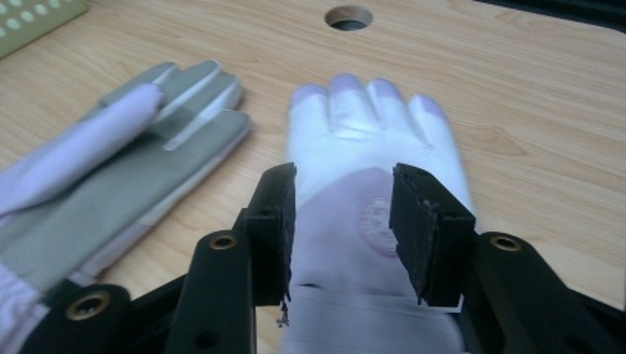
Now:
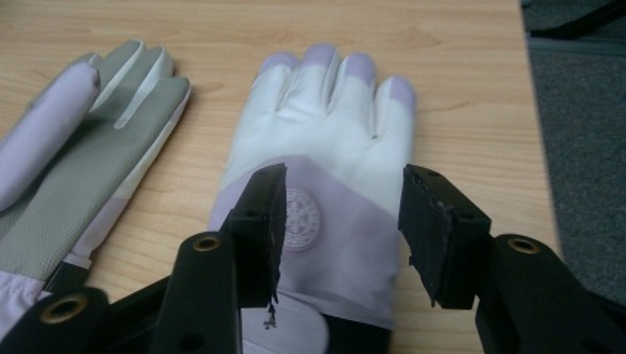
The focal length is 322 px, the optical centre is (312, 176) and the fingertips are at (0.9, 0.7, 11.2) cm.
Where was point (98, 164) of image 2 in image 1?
[136, 183]
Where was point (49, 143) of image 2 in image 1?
[106, 146]
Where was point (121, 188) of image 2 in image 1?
[149, 214]
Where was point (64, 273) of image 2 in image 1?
[64, 290]
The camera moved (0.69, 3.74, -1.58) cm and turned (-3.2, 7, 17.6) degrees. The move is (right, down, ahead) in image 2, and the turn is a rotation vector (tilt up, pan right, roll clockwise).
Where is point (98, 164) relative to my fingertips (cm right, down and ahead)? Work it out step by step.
Same point in image 1: (136, 183)
Lens distortion: small
Without the rotation = (136, 183) rotated by (3.2, -7, -17.6) degrees = (91, 228)
Shift in y = 228 - 164 = 64 px
Pixels from centre = 228 - 176 = 52 px
Depth = (focal length × move down - pixels from centre × move ahead) / shift = (322 × 3.74 - 52 × (-1.58)) / 64 = (1204.28 - (-82.16)) / 64 = 1286.44 / 64 = 20.1 cm
Right of the camera = (x - centre x) × depth / focal length = (98 - 312) × 20.1 / 322 = -13.4 cm
Down from the camera = (y - centre y) × depth / focal length = (164 - 176) × 20.1 / 322 = -0.7 cm
Offset = (right, down, depth) - fingertips = (-13.4, -0.7, 20.1) - (0.9, 0.7, 11.2) = (-14.3, -1.4, 8.9) cm
If I closed now, would that point be between the fingertips? no
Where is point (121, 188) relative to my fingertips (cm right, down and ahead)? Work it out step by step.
Same point in image 1: (149, 214)
Lens distortion: small
Without the rotation = (149, 214) rotated by (3.2, -7, -17.6) degrees = (117, 255)
Shift in y = 255 - 188 = 67 px
Pixels from centre = 255 - 176 = 79 px
Depth = (focal length × move down - pixels from centre × move ahead) / shift = (322 × 3.74 - 79 × (-1.58)) / 67 = (1204.28 - (-124.82)) / 67 = 1329.1 / 67 = 19.8 cm
Right of the camera = (x - centre x) × depth / focal length = (121 - 312) × 19.8 / 322 = -11.7 cm
Down from the camera = (y - centre y) × depth / focal length = (188 - 176) × 19.8 / 322 = 0.7 cm
Offset = (right, down, depth) - fingertips = (-11.7, 0.7, 19.8) - (0.9, 0.7, 11.2) = (-12.6, 0.0, 8.6) cm
If I closed now, would that point be between the fingertips? no
